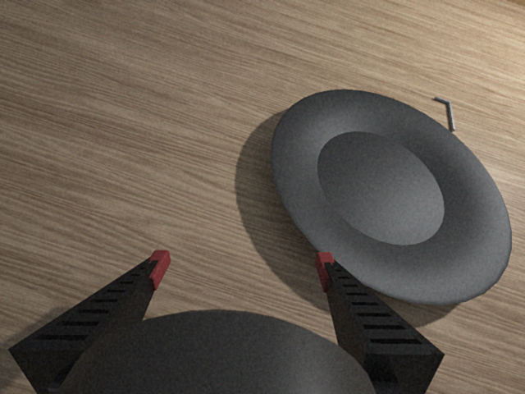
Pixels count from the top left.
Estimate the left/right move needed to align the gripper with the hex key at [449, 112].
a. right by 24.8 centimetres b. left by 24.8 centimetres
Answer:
a
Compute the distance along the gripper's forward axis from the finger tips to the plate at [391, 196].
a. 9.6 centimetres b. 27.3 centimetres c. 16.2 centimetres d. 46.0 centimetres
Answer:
a
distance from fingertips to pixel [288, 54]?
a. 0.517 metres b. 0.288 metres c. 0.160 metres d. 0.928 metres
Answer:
b
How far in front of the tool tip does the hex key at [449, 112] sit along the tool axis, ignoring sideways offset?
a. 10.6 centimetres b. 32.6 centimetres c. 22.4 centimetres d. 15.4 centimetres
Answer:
c
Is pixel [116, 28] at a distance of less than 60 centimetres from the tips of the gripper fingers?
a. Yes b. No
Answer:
a
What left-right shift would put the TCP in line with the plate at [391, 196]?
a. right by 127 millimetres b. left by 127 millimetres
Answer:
a
